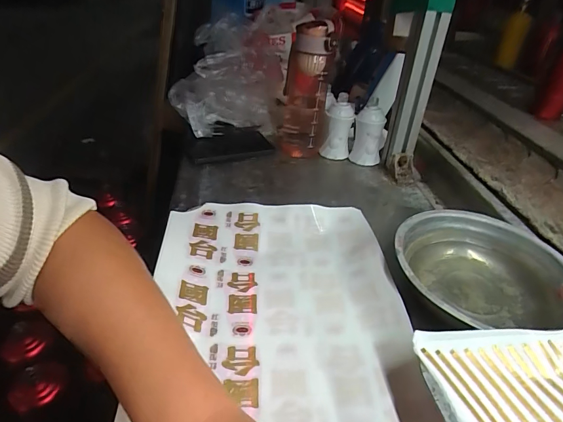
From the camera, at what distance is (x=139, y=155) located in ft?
5.451

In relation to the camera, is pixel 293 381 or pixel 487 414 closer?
pixel 487 414

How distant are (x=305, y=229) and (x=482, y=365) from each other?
26.1 centimetres

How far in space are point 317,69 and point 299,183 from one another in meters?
0.204

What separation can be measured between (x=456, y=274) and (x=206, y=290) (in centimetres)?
30.5

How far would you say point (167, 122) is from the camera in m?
1.445

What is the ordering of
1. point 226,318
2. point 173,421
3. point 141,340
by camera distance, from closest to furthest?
1. point 173,421
2. point 141,340
3. point 226,318

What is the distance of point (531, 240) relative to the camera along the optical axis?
45.5 centimetres

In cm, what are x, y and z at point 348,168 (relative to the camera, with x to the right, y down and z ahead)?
(12.9, -8.2, 70.6)

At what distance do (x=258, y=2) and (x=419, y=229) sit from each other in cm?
100.8

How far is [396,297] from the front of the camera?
40.6 centimetres

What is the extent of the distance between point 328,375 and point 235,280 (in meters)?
0.152

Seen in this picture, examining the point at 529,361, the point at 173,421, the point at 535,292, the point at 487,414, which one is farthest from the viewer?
the point at 535,292

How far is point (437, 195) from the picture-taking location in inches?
27.46

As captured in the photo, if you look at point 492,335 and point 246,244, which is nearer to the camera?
point 492,335

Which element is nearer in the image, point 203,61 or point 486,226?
point 486,226

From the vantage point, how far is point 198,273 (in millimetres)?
425

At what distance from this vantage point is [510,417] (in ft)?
0.911

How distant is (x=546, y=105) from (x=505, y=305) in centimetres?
79.1

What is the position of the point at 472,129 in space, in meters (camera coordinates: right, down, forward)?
(0.432, -0.184, 0.824)

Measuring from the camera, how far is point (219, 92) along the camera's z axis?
2.583 ft

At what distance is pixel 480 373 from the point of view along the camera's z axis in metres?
0.302

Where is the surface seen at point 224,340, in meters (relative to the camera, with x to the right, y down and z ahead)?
(-0.057, 0.128, 0.362)
